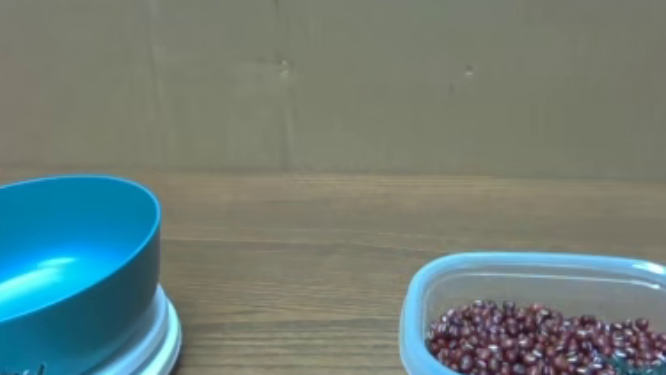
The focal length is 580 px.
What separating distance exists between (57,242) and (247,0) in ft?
1.038

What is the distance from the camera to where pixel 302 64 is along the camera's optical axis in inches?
23.94

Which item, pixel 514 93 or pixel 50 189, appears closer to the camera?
pixel 50 189

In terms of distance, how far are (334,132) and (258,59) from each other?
4.43 inches

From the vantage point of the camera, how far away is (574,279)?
0.334m

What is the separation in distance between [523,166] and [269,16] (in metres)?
0.308

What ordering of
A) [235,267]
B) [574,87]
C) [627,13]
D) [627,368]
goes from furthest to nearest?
[574,87] > [627,13] > [235,267] > [627,368]

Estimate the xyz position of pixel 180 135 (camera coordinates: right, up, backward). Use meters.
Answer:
(-0.177, 0.060, -0.667)

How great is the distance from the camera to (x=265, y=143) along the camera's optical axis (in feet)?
2.138

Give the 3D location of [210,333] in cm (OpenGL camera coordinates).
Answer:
(-8.6, -10.2, -40.3)

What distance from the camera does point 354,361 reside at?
37.0 centimetres

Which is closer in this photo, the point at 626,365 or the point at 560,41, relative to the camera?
the point at 626,365

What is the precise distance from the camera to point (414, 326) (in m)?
0.290

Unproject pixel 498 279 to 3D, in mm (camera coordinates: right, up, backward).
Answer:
(97, -55, -340)

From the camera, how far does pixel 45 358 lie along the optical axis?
0.918 feet

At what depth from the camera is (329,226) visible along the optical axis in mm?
537

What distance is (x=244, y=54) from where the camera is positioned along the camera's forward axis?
61.5 cm

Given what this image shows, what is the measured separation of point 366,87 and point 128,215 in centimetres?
30.7

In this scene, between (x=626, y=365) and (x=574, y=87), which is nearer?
(x=626, y=365)

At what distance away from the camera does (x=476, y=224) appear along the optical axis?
0.528m

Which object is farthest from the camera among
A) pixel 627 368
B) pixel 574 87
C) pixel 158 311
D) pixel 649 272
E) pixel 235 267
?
pixel 574 87

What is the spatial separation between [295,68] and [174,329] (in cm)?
32.8

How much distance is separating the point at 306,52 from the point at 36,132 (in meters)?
0.355
